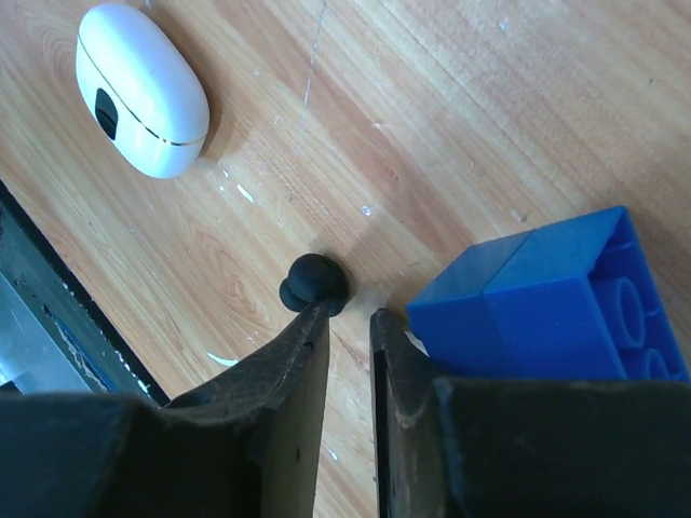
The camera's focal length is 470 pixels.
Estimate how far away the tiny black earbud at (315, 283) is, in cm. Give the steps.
True span ≈ 2.2 cm
Edges: (284, 279), (349, 288)
Span in pixels = √((349 - 284)² + (288 - 279)²) = 66 px
Distance = focal length × true span / span in pixels = 470 × 2.2 / 66 = 15.7 cm
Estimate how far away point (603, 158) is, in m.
0.09
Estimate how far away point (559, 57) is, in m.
0.09
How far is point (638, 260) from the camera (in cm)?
8.8
